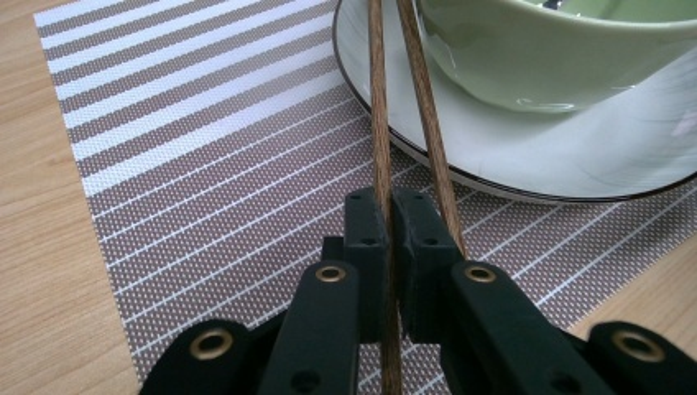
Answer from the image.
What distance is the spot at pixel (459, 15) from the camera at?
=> 12.4 centimeters
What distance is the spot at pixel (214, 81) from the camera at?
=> 19.3 centimeters
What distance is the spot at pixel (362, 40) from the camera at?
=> 18.3 centimeters
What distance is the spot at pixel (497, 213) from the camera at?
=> 15.5 centimeters
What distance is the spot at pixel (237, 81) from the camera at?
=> 19.3 centimeters
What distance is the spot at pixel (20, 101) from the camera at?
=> 18.7 centimeters
